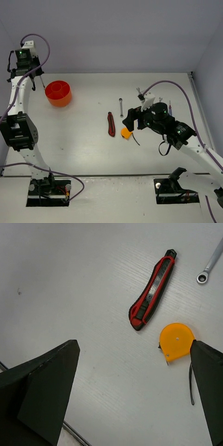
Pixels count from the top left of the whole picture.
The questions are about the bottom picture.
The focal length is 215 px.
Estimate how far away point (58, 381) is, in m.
0.111
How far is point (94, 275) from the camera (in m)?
0.432
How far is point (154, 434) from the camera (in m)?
0.335
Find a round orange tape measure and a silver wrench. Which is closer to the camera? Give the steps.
Round orange tape measure: at (176, 342), depth ≈ 34.2 cm
Silver wrench: at (219, 249), depth ≈ 37.7 cm
Compare the depths: 34.2 < 37.7
Answer: round orange tape measure
